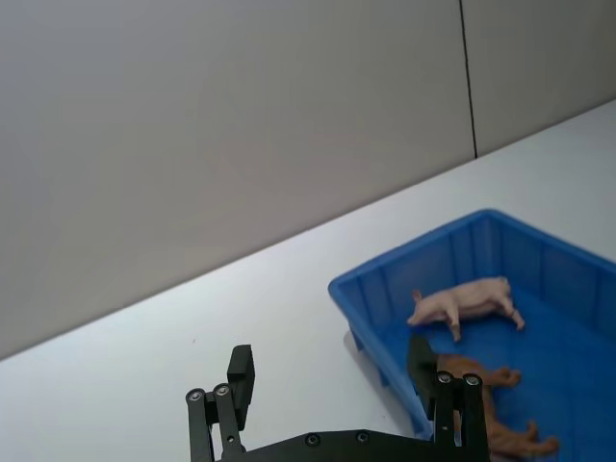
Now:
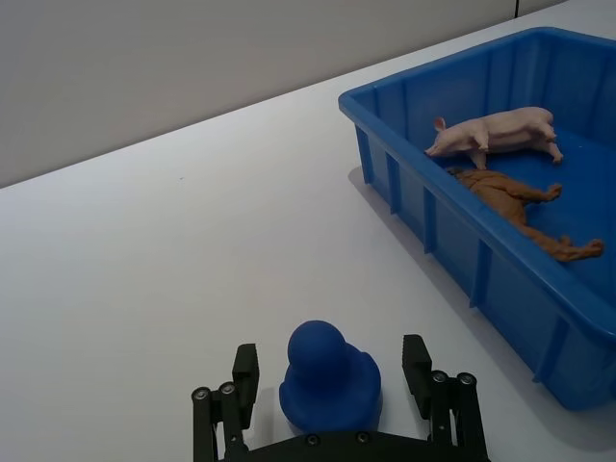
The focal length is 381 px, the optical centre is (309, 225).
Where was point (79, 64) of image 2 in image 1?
[103, 237]
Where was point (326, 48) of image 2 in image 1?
[316, 200]
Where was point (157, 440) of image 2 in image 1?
out of view
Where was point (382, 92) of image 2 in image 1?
[364, 278]
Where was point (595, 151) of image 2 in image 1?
[550, 316]
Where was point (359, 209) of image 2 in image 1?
[354, 379]
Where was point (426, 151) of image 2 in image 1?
[408, 321]
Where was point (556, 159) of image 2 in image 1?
[519, 326]
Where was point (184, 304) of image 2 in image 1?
out of view
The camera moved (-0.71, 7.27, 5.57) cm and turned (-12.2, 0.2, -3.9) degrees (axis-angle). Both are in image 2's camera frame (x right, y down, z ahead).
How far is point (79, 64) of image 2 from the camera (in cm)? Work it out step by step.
Same point in image 1: (103, 237)
Lens distortion: small
Corrected for the turn = (103, 237) rotated by (12.2, -0.2, 3.9) degrees = (100, 141)
Disparity in y = 141 - 64 = 77 px
Pixels from centre = 141 - 225 = -84 px
Depth = (focal length * move down - pixels from centre * move ahead) / disparity = (381 * 7.27 - (-84) * 5.57) / 77 = (2769.87 - (-467.88)) / 77 = 3237.75 / 77 = 42.0 cm
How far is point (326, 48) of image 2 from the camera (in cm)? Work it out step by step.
Same point in image 1: (316, 200)
Lens distortion: small
Corrected for the turn = (316, 200) rotated by (12.2, -0.2, 3.9) degrees = (319, 117)
Disparity in y = 117 - 48 = 69 px
Pixels from centre = 117 - 225 = -108 px
Depth = (focal length * move down - pixels from centre * move ahead) / disparity = (381 * 7.27 - (-108) * 5.57) / 69 = (2769.87 - (-601.56)) / 69 = 3371.43 / 69 = 48.9 cm
